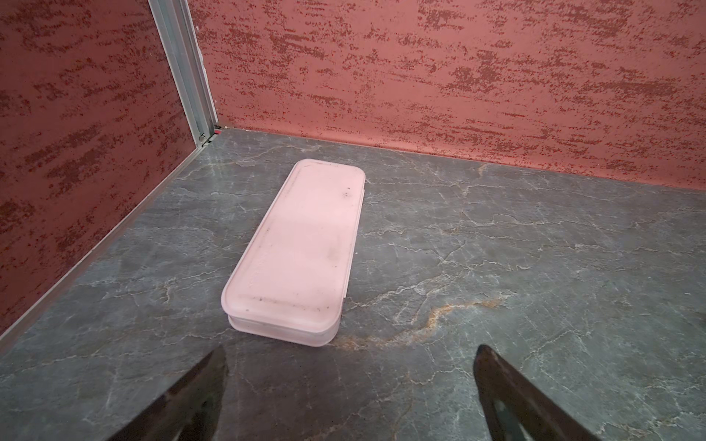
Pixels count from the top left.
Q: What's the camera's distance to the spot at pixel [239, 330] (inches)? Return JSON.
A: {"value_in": 7.5}
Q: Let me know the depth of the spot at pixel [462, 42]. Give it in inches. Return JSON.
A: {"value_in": 13.4}
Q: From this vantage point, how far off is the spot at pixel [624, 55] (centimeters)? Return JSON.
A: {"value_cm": 33.2}
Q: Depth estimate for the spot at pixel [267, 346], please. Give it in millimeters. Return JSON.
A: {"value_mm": 186}
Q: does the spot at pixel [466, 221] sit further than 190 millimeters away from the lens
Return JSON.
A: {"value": true}
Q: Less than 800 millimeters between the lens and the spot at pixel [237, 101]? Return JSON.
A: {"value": true}
